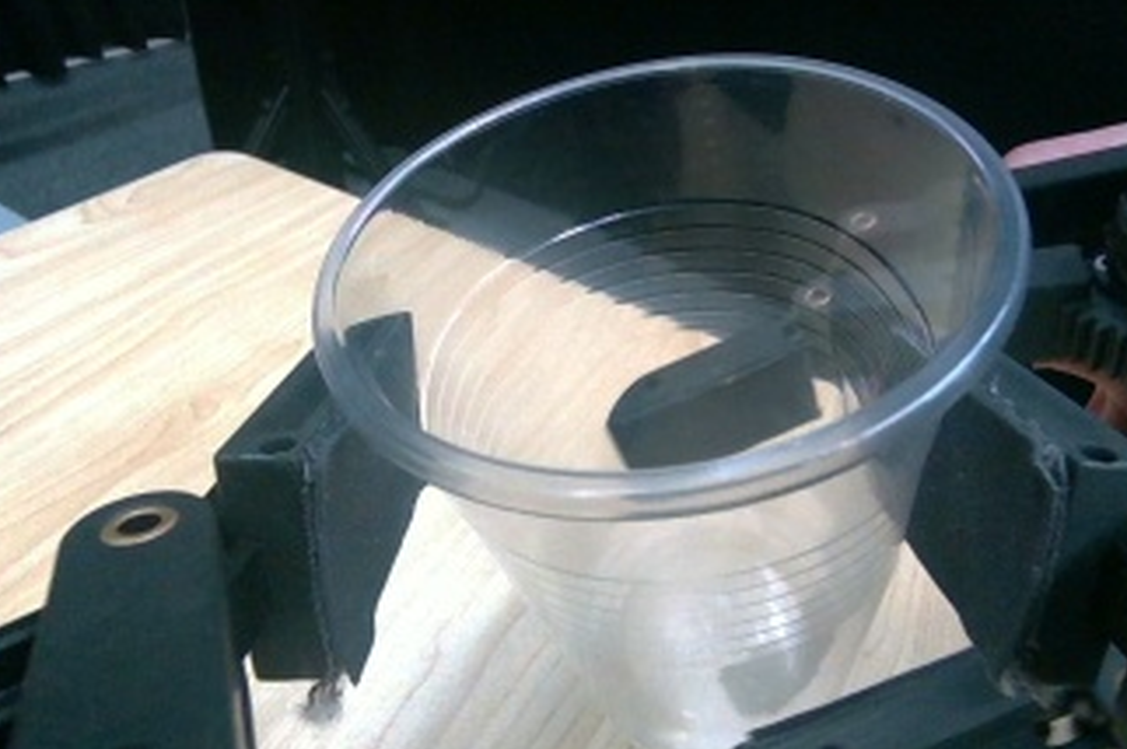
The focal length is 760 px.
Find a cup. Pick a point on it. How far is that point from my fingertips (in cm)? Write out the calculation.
Where the fingertips would meet: pixel (642, 397), depth ≈ 11.4 cm
Cup: pixel (698, 250), depth ≈ 13.8 cm
Ahead = object depth - fingertip depth = 13.8 - 11.4 = 2.4 cm
Right of the fingertips ≈ 1.2 cm
Down from the fingertips ≈ -2.5 cm
Straight-line distance = √(ahead² + right² + down²) = √(2.4² + 1.2² + (-2.5)²) = 3.7 cm
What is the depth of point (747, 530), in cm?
7.1
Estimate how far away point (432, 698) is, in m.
0.243
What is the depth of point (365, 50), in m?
1.300
